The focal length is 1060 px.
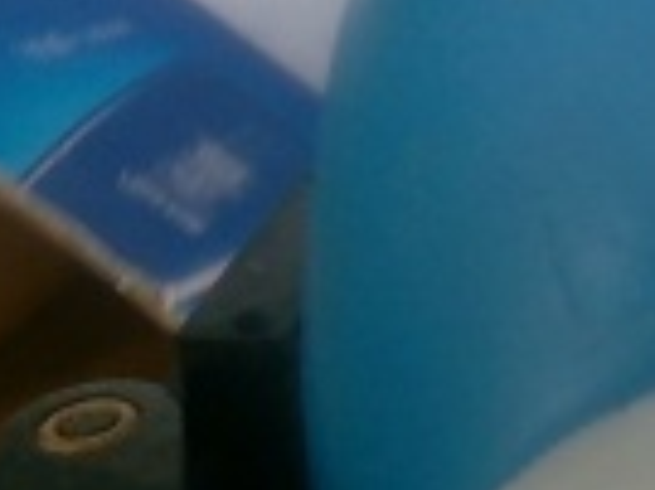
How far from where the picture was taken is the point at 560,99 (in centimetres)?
6.5

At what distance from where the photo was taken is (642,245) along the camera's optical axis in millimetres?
62

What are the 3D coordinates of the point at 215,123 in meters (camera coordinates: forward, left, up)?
(0.304, 0.029, 0.034)

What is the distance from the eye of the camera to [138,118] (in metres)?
0.280

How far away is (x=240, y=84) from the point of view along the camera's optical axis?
33.8cm

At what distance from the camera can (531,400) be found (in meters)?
0.063

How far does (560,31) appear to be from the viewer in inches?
2.62

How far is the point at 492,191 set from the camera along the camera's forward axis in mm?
67

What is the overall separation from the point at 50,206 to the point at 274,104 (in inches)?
4.73

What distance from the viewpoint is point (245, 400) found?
8.1 cm

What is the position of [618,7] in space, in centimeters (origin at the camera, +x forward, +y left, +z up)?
(6.5, -1.9, 1.5)

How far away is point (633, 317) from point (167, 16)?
30.2 cm

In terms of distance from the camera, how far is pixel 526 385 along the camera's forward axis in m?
0.063

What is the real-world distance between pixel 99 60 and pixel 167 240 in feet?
0.237

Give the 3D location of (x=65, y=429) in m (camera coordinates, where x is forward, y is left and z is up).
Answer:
(0.079, 0.017, -0.012)
